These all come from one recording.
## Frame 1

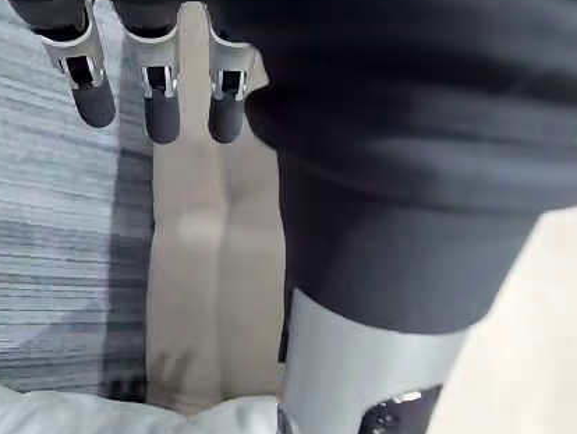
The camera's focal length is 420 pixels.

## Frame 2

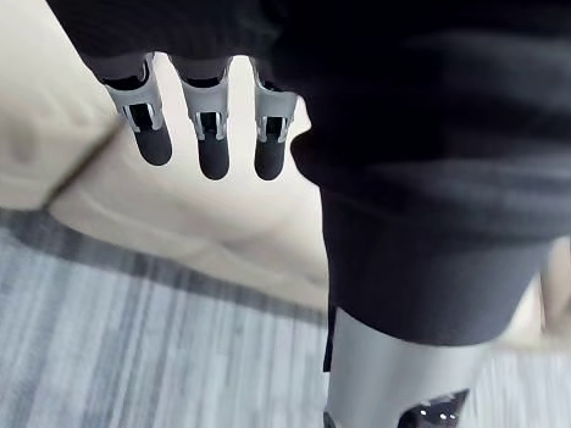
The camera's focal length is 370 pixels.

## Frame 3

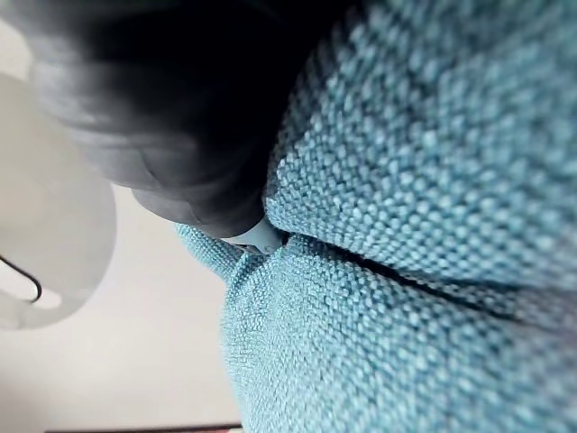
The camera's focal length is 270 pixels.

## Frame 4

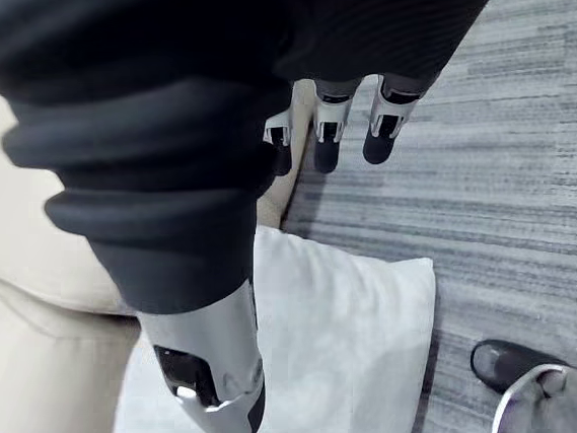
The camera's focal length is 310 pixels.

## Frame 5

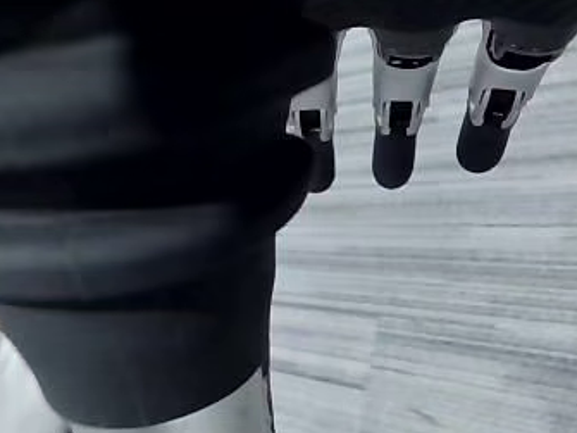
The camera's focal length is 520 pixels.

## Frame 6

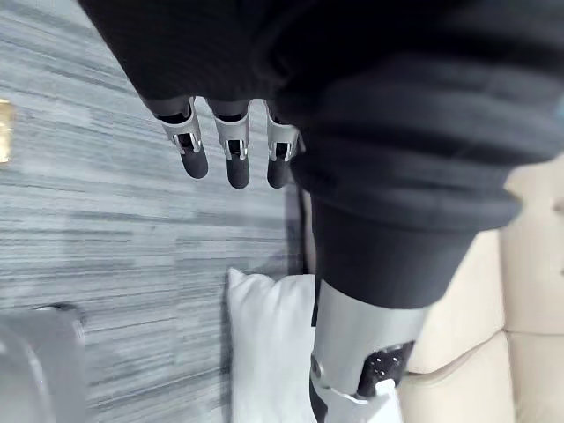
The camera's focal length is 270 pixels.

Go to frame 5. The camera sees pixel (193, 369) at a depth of 6 cm.
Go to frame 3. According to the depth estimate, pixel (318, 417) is 7 cm from the camera.
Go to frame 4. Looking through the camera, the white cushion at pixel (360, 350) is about 37 cm away.
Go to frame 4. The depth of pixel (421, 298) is 45 cm.
